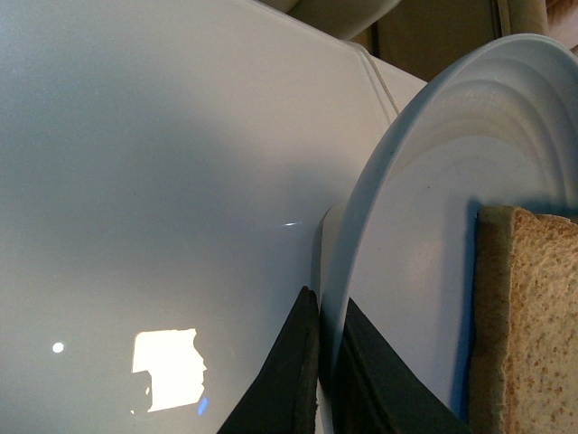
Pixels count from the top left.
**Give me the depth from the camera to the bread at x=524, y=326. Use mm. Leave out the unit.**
136

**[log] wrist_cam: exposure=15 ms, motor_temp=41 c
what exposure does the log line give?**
15 ms

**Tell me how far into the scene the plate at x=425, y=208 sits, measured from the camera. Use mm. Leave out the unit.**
131

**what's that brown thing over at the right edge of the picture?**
it looks like a slice of bread.

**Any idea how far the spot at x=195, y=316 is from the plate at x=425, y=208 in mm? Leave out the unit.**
297

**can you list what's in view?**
there's a white plate, a slice of bread, a shiny white tabletop and the dark gripper fingers.

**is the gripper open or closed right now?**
closed on the rim

